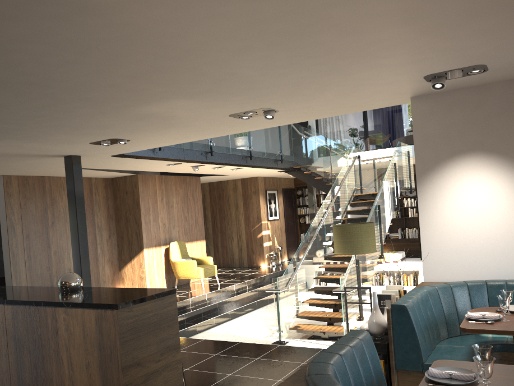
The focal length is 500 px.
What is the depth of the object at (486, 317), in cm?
391.8
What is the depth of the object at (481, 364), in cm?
259.1
